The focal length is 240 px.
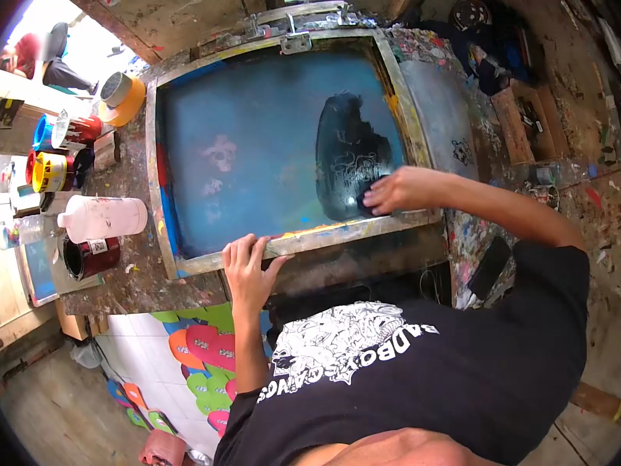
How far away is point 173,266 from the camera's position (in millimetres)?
412

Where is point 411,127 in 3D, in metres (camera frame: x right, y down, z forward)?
(0.192, -0.204, 0.397)

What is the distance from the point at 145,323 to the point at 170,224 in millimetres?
1114

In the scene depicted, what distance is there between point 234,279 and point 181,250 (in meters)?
0.160

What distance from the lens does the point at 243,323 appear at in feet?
1.291

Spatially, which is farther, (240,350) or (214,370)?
(214,370)

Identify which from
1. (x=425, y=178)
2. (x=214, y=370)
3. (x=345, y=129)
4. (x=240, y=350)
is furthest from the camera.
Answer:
(x=214, y=370)

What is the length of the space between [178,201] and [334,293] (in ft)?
1.362

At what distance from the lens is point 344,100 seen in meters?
0.427

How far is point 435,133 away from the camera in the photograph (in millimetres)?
445

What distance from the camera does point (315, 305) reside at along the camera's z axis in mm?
572

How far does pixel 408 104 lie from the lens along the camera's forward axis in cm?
39.1

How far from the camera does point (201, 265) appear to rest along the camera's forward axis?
418 millimetres

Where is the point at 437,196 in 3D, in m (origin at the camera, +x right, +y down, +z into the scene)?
(0.197, -0.056, 0.330)

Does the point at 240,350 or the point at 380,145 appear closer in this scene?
the point at 240,350

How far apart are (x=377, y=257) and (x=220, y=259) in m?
0.316

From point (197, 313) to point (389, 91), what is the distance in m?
1.261

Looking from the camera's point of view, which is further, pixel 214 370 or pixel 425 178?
pixel 214 370

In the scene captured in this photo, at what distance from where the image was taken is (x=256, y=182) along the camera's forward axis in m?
0.441

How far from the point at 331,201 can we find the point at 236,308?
265 millimetres

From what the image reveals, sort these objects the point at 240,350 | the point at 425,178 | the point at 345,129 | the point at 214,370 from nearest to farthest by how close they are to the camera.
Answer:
the point at 425,178
the point at 240,350
the point at 345,129
the point at 214,370

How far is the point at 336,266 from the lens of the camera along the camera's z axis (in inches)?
23.99

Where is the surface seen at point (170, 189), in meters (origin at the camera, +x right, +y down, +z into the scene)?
(-0.292, -0.091, 0.431)
